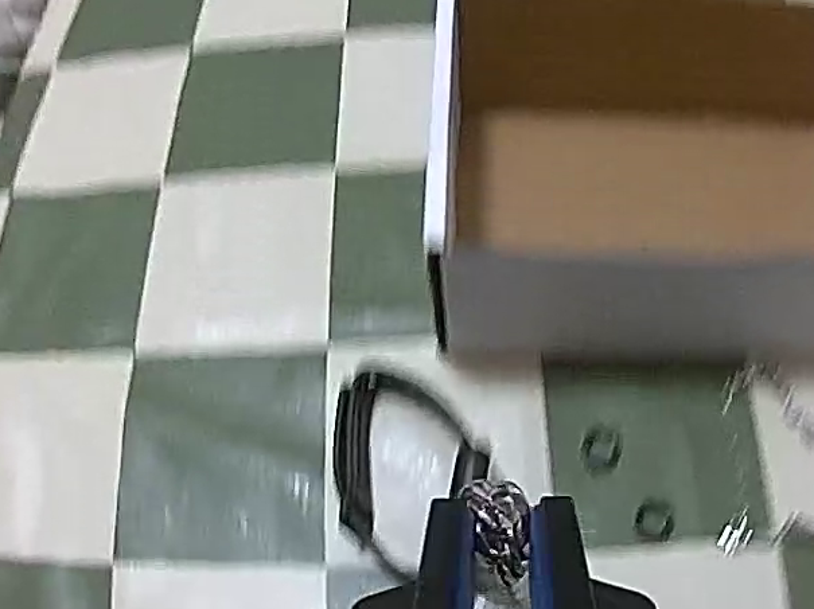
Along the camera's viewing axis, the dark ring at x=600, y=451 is 0.273 meters out.
